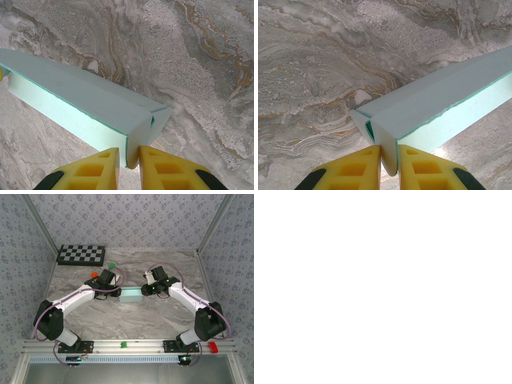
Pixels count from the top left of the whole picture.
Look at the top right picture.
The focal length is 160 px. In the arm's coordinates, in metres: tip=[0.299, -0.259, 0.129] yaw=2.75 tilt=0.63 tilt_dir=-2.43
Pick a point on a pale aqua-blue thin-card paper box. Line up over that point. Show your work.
Pale aqua-blue thin-card paper box: pixel (436, 106)
Going straight down, the gripper lands at: (388, 152)
Error right in the image ≈ 0.034 m
Error up in the image ≈ 0.028 m
Image right, in the arm's axes = (cos(yaw), sin(yaw)) = (cos(2.75), sin(2.75)) = (-0.924, 0.382)
Image up, in the arm's axes = (-sin(yaw), cos(yaw)) = (-0.382, -0.924)
Move = error right × image right + error up × image up = 0.034 × (-0.924, 0.382) + 0.028 × (-0.382, -0.924) = (-0.042, -0.013) m
Target = tip + move = (0.299, -0.259) + (-0.042, -0.013) = (0.257, -0.272) m
Distance to move = √((-0.042)² + (-0.013)²) = 0.044 m
Lined up before the move (within 0.02 m)? 0.044 ≥ 0.02, so no
